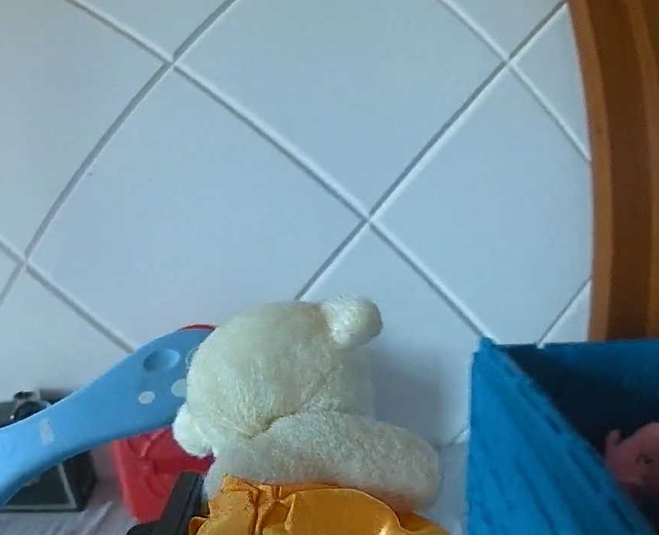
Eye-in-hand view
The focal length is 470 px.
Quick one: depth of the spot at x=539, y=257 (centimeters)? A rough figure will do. Looks like 82 centimeters.
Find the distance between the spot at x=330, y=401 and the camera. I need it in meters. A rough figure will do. Close to 0.10 meters.
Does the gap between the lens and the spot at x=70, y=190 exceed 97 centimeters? No
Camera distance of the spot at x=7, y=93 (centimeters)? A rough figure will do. Approximately 63 centimeters.
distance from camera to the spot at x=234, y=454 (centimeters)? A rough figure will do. I'd say 9 centimeters.
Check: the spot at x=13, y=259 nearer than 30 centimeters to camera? No
